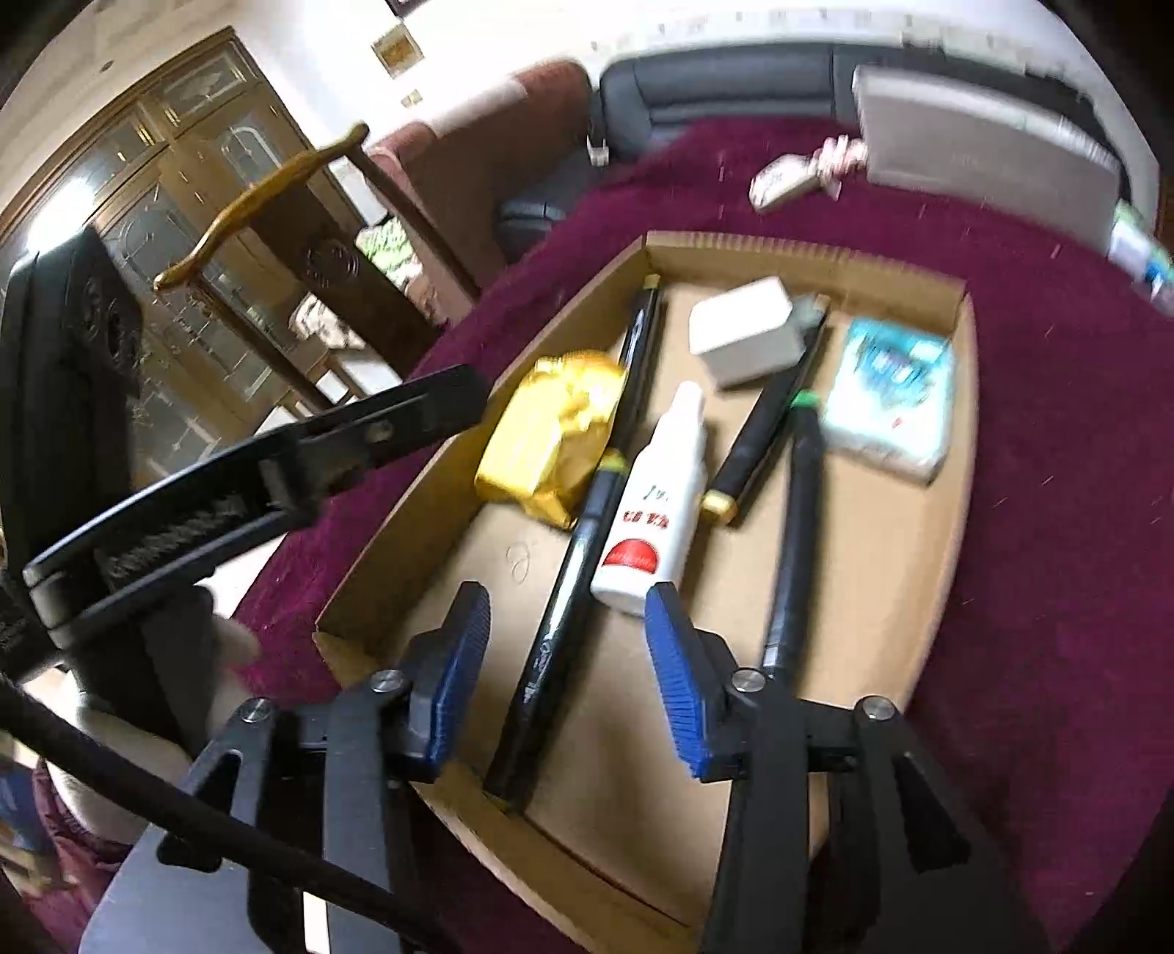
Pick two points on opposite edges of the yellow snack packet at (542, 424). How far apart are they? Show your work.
Physical size ≈ 4.9 cm
Edges: (505, 407), (604, 454)
Size in the image = √((604 − 505)² + (454 − 407)²) = 110 px
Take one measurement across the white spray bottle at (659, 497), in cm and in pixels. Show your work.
Physical size ≈ 2.8 cm
Edges: (626, 486), (699, 512)
Size in the image = √((699 − 626)² + (512 − 486)²) = 77 px
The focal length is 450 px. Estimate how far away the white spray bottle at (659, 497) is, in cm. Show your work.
Depth = focal length × physical size ÷ size in the image = 450 × 2.8 ÷ 77 = 16.4 cm
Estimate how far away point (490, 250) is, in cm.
121.7
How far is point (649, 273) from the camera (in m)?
0.269
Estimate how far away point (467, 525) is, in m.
0.219
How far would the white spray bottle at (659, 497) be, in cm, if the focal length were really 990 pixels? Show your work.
Depth = focal length × physical size ÷ size in the image = 990 × 2.8 ÷ 77 = 36.0 cm
